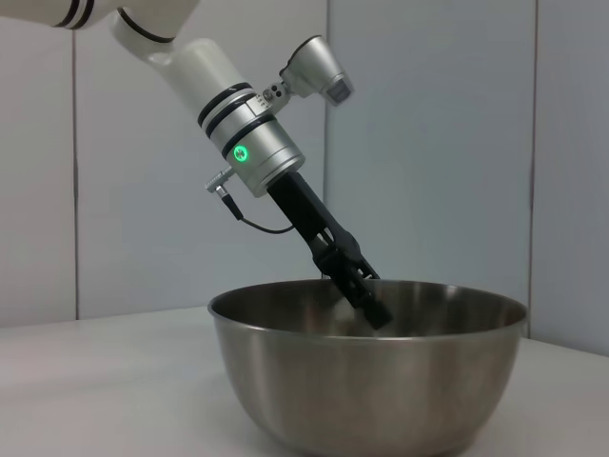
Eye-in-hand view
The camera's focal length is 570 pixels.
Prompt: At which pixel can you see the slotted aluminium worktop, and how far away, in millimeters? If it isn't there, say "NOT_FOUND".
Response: NOT_FOUND

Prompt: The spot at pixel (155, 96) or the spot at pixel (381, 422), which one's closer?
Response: The spot at pixel (381, 422)

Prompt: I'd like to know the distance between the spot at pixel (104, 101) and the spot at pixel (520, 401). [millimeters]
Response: 656 millimeters

